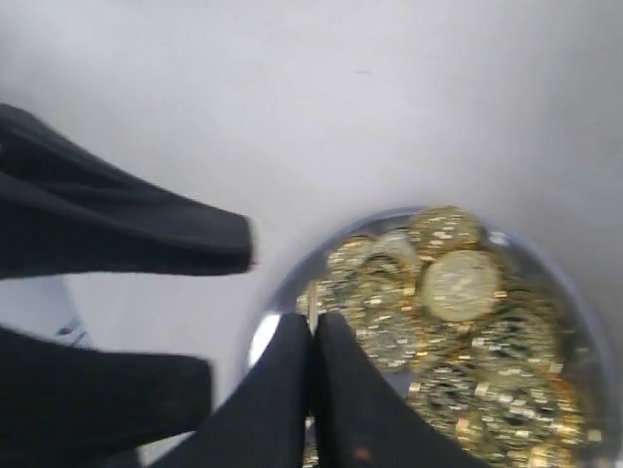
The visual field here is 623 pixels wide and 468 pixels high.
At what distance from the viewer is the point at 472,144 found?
0.841ft

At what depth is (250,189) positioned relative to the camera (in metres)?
0.360

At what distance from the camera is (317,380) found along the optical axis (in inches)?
4.06

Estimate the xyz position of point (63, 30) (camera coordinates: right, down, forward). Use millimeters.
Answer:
(-364, -299, 713)

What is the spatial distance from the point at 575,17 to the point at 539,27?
1.6cm

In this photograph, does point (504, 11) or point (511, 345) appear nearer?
point (511, 345)

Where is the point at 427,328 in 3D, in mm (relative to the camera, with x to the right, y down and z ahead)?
(55, 45, 237)

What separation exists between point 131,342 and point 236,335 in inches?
4.84

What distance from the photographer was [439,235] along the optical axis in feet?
0.796

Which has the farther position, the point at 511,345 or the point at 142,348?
the point at 142,348

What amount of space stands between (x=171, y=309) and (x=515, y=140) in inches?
10.79

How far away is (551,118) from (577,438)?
139 mm

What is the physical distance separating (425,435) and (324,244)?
8.53 inches

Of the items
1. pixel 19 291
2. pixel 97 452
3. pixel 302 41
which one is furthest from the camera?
pixel 19 291

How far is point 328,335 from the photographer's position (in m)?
0.104

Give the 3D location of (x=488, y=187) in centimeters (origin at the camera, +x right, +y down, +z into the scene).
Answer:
(8.8, -2.3, 24.5)

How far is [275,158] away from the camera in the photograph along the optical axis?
1.154 feet

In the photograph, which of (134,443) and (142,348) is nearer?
(134,443)

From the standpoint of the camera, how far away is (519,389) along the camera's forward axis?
0.668ft

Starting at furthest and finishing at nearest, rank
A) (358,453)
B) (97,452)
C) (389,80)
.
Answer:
(389,80), (97,452), (358,453)

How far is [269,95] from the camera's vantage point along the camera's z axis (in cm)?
37.5

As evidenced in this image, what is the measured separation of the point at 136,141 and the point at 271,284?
257 millimetres

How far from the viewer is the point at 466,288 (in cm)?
22.7
